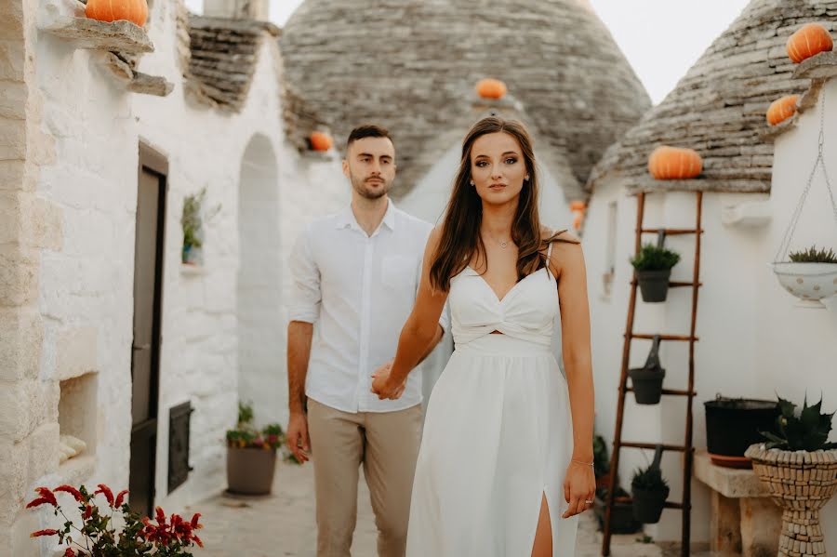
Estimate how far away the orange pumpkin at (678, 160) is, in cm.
663.3
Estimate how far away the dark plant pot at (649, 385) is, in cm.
638.7
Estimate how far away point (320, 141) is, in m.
9.336
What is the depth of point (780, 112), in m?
5.906
